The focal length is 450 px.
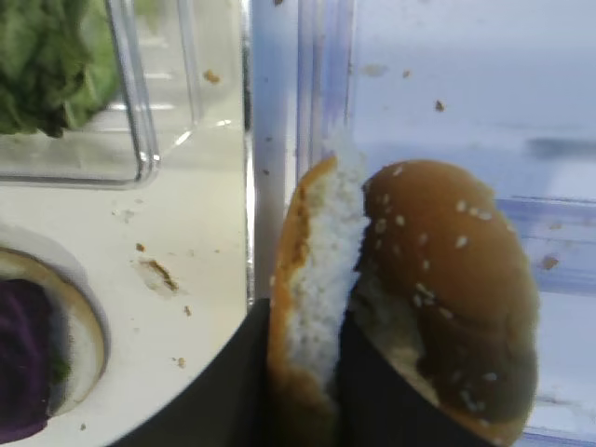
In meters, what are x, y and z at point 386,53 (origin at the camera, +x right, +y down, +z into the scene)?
(0.030, -0.054, 0.158)

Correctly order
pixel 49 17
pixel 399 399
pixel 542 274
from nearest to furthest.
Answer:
1. pixel 399 399
2. pixel 49 17
3. pixel 542 274

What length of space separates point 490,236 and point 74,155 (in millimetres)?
166

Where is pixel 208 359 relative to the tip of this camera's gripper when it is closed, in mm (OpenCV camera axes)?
(-45, 40, 102)

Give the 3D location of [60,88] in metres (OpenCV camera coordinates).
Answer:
(-0.089, -0.045, 0.171)

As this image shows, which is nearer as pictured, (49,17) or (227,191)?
(49,17)

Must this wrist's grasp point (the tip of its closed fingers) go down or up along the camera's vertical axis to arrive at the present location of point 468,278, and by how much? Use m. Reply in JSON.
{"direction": "up", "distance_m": 0.017}

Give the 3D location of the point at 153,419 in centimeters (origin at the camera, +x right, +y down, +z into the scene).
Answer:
(-2.2, 3.1, 6.8)

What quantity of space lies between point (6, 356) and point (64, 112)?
0.341ft

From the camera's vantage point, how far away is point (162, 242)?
201mm

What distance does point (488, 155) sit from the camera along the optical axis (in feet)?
0.541

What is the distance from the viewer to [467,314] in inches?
4.01

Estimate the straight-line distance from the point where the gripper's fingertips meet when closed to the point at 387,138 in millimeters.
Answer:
84

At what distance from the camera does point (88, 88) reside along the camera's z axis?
6.70 inches

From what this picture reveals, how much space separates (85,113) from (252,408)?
0.144 meters

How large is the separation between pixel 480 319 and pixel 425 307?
12mm

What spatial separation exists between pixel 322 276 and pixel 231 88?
0.105 m

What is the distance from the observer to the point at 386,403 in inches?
2.84

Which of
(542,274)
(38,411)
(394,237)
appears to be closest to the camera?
(394,237)

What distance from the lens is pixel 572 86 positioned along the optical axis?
15.2cm

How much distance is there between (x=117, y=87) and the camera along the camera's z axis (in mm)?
174

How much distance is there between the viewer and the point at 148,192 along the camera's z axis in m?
0.193

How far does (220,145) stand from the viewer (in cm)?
17.9

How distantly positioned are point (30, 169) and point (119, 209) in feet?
0.139

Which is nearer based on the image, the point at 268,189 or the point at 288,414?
the point at 288,414

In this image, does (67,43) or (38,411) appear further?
(38,411)

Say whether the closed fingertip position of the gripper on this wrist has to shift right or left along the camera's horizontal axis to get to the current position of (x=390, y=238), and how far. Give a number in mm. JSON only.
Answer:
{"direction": "right", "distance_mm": 23}
